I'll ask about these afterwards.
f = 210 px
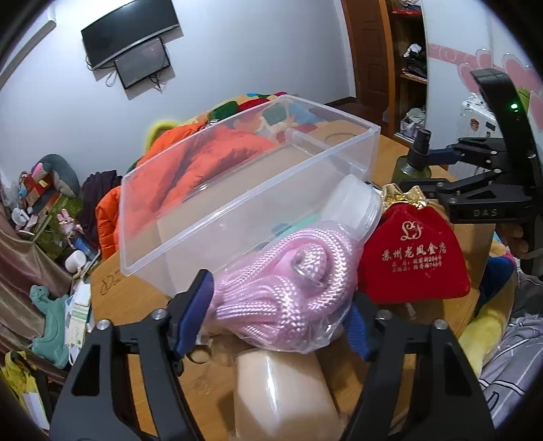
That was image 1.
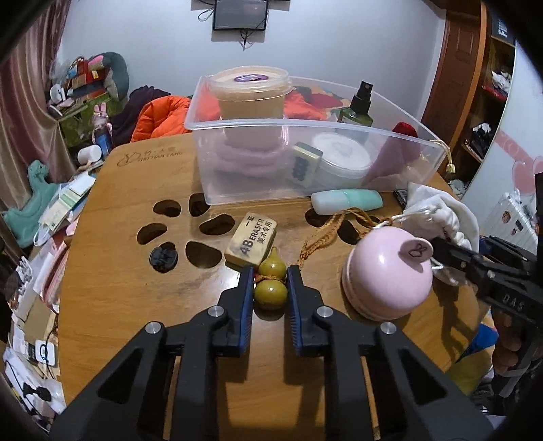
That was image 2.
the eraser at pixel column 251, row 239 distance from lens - 13.5 cm
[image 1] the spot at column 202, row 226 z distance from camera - 13.0 cm
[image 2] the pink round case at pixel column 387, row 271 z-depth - 10.0 cm
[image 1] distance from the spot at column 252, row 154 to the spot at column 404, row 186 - 21.0 cm
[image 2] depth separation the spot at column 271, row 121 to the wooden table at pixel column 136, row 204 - 4.0 cm
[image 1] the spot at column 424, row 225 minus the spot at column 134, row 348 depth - 4.9 cm
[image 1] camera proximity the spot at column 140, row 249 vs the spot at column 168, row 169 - the spot at column 140, row 249
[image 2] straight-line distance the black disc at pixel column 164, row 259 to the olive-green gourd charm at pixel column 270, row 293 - 7.7 cm
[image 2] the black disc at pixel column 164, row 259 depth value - 12.8 cm
